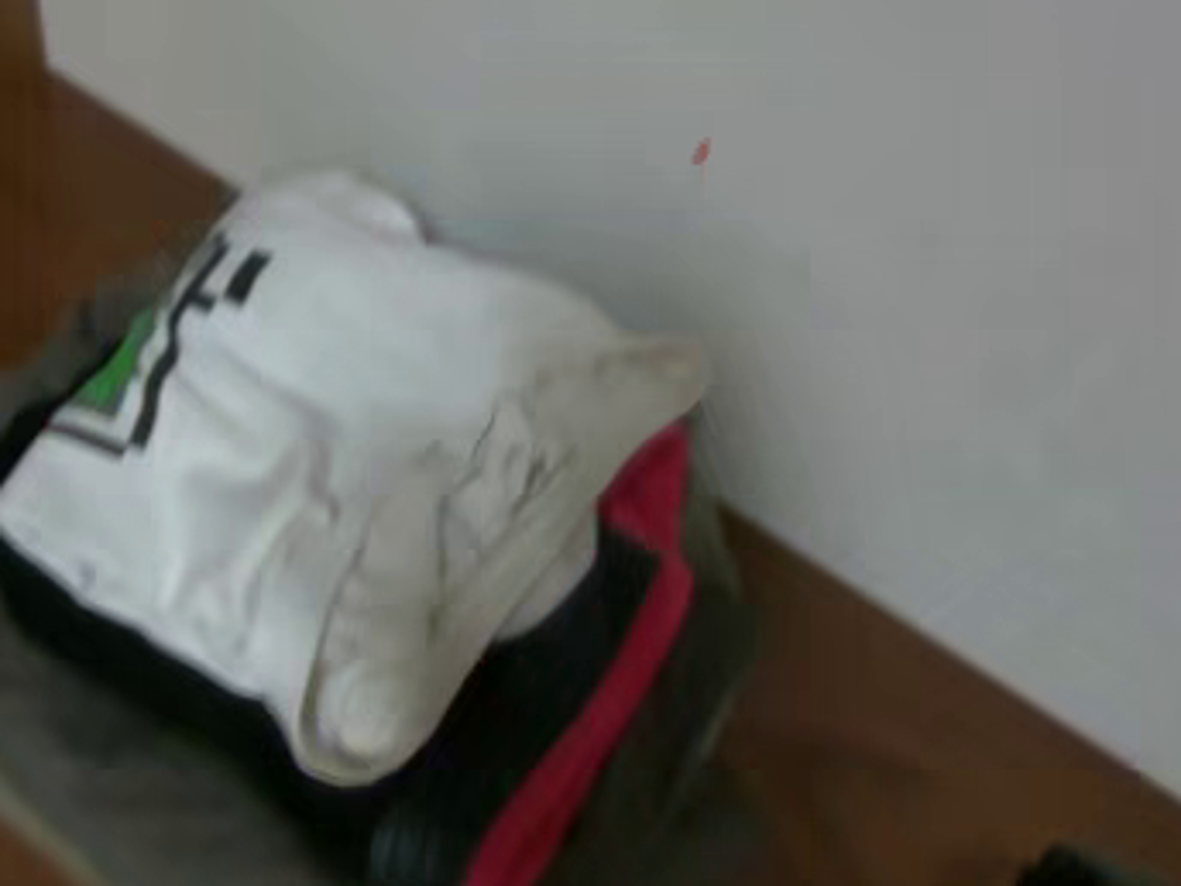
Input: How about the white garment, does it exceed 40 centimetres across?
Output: Nope.
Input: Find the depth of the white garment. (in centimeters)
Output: 38.1 centimetres.
